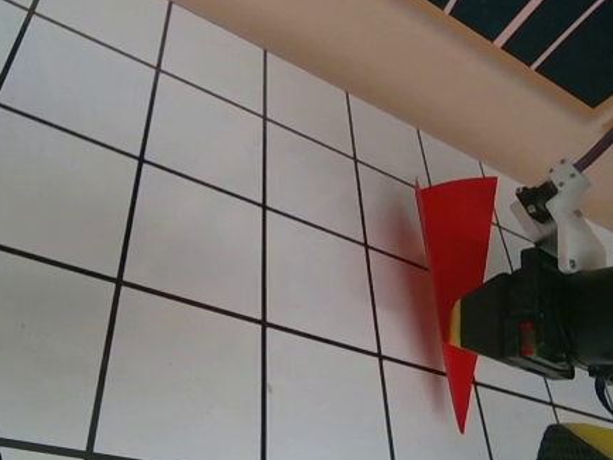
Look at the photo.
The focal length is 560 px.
The z-distance from the camera to the dart at (454,257) is 45.8 cm.
The distance separating pixel (471,27) and pixel (571,186) is roughly 26.2 cm.
The camera is separated from pixel (571,186) by 37.4 cm.
